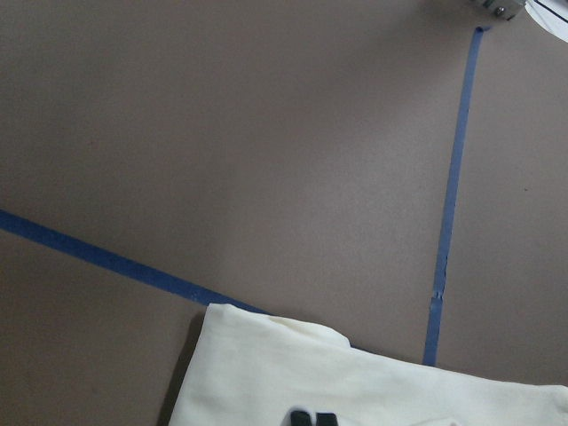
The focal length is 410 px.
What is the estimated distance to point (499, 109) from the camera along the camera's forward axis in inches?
18.37

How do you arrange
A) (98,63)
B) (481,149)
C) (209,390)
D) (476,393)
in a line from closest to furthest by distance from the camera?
(209,390), (98,63), (476,393), (481,149)

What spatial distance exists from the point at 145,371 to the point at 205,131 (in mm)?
166

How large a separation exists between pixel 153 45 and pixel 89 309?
0.195 metres

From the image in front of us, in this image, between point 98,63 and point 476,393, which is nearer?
point 98,63

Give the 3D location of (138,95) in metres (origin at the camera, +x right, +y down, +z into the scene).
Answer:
(-0.102, -0.084, 0.290)

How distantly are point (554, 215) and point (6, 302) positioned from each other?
0.497 m

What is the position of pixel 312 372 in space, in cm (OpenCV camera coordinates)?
(1.8, 10.2, 26.7)

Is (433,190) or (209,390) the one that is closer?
(209,390)

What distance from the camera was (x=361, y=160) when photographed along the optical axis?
13.97 inches

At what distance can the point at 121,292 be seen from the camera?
0.243 meters

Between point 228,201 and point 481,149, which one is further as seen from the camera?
point 481,149

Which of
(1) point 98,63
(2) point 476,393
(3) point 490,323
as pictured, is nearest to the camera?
(1) point 98,63

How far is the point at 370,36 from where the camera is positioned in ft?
1.360

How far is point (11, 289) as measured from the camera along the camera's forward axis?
0.727 feet

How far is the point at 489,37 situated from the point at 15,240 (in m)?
0.540

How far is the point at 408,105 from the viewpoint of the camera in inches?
15.91

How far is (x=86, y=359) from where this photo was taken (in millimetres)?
225

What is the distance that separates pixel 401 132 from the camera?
387mm

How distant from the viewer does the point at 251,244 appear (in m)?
0.287

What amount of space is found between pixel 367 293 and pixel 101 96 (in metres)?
0.236

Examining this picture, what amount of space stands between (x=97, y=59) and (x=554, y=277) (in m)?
0.453

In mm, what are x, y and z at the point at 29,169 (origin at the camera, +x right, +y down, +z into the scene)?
(-152, -28, 245)
